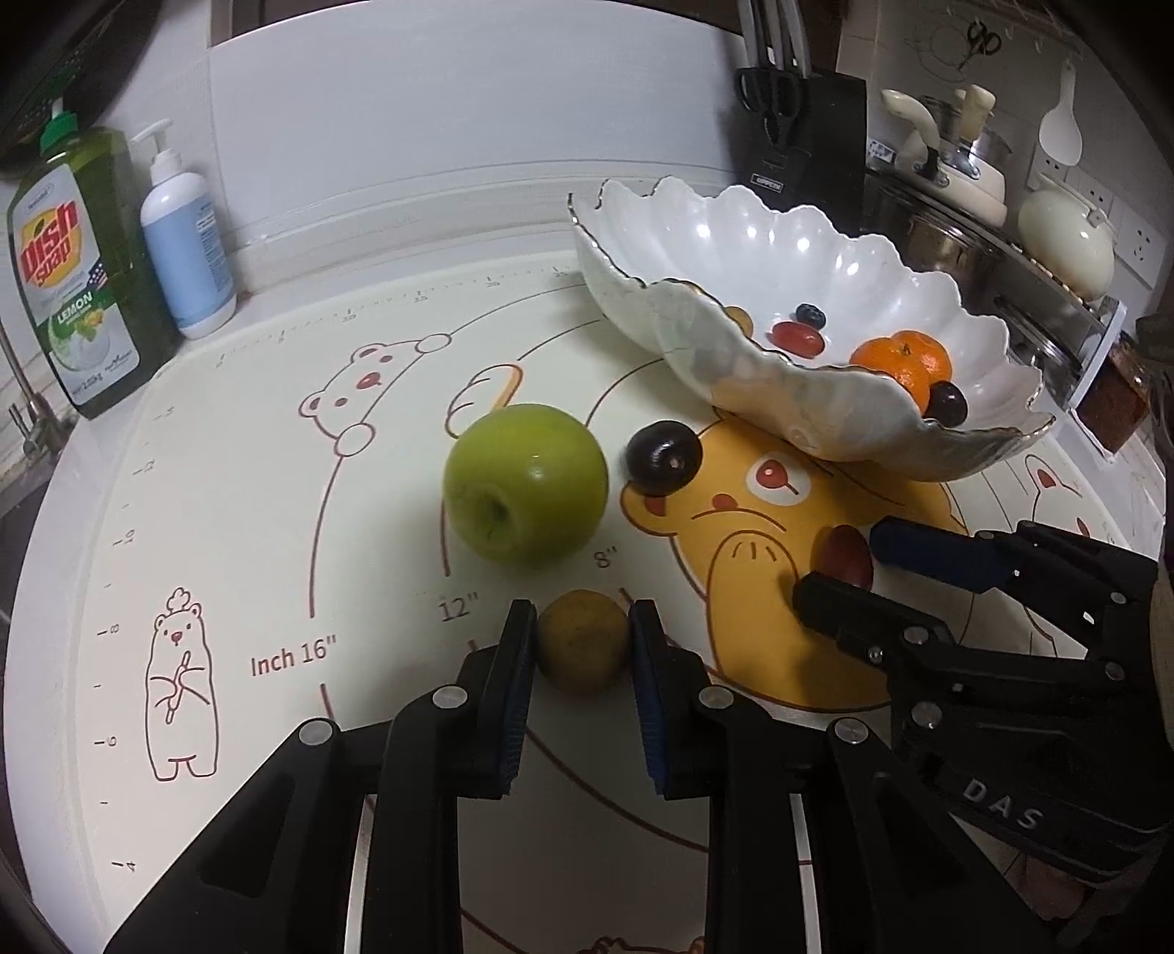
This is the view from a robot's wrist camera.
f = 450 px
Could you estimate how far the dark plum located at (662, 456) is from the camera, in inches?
5.9

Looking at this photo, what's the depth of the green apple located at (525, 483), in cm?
11.5

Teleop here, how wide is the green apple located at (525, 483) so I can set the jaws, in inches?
1.8

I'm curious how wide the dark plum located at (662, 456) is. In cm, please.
2.8

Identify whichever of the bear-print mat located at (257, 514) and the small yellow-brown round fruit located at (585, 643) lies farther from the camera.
bear-print mat

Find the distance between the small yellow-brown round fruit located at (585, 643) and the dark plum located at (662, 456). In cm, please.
7.3

